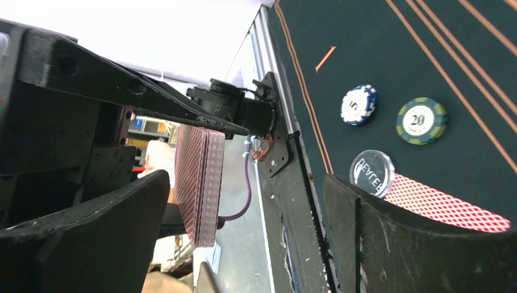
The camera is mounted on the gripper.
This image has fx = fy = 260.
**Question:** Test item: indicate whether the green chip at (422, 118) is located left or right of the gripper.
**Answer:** right

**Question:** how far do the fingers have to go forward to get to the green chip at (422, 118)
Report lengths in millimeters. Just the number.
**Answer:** 76

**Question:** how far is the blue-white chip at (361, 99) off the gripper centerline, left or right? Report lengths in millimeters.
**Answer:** 117 right

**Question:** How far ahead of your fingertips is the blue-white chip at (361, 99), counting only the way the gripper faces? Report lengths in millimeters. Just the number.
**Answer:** 132

